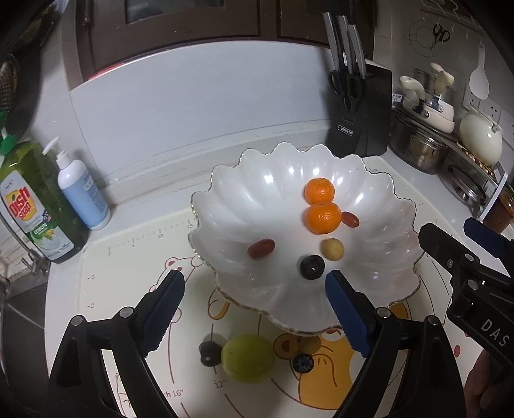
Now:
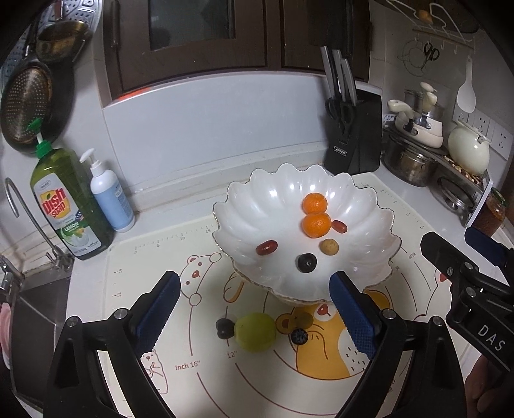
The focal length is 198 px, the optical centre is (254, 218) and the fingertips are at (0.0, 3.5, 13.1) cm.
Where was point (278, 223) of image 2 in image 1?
[275, 217]
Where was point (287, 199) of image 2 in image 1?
[286, 185]
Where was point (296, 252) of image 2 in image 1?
[298, 254]
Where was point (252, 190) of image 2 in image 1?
[243, 175]
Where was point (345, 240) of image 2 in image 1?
[358, 237]
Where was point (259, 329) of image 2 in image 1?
[253, 356]
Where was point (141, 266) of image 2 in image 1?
[115, 270]
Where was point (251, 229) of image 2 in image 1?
[241, 225]
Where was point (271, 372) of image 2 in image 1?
[269, 404]
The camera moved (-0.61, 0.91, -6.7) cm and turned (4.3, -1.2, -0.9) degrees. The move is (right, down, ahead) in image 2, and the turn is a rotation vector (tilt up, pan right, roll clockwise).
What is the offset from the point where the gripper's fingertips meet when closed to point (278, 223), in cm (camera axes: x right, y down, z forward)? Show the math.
Same point in image 1: (275, 217)
Lens distortion: small
Corrected for the turn = (275, 217) rotated by (-4.3, 1.2, 0.9) degrees = (279, 232)
Parallax in y = 232 − 223 = 9 px, too small to triangulate
Depth by eye ≈ 35.1 cm
Right of the camera = (x − centre x) × depth ÷ focal length = (278 − 254) × 35.1 ÷ 198 = 4.3 cm
Down from the camera = (y − centre y) × depth ÷ focal length = (223 − 218) × 35.1 ÷ 198 = 0.9 cm
Offset = (right, down, depth) − fingertips = (4.3, 0.9, 35.1) − (0.0, 3.5, 13.1) = (4.3, -2.6, 22.0) cm
Between the fingers? no
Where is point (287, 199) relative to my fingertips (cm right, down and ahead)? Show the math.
Same point in image 1: (286, 185)
Lens distortion: small
Corrected for the turn = (286, 185) rotated by (-4.3, 1.2, 0.9) degrees = (290, 201)
Parallax in x = 290 − 287 = 3 px, too small to triangulate
Depth by eye ≈ 38.0 cm
Right of the camera ≈ 6.4 cm
Down from the camera ≈ -3.8 cm
Offset = (right, down, depth) − fingertips = (6.4, -3.8, 38.0) − (0.0, 3.5, 13.1) = (6.4, -7.3, 24.9) cm
Between the fingers? no
